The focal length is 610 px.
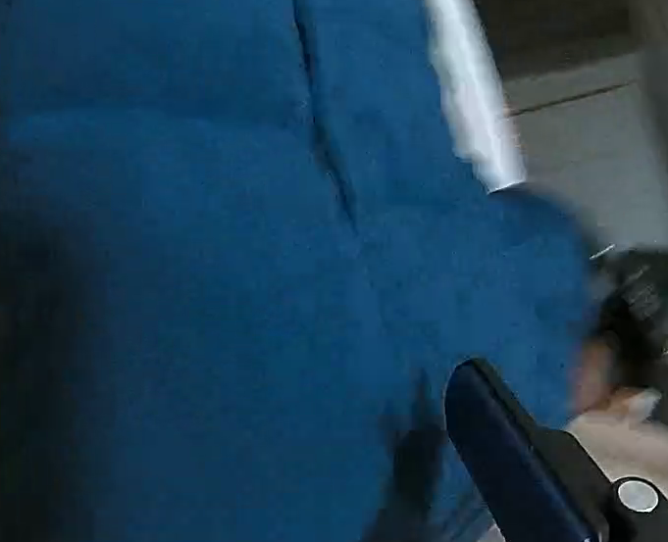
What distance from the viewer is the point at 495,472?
0.107 metres

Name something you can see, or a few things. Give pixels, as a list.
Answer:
- jacket (190, 43)

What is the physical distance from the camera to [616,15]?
1.235 m

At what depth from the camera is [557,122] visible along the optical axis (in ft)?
4.625

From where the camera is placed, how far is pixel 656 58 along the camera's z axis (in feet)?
4.021

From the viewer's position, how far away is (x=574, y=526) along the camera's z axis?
0.081m

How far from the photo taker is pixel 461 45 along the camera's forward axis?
0.790 m

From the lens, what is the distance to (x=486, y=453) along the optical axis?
4.36 inches
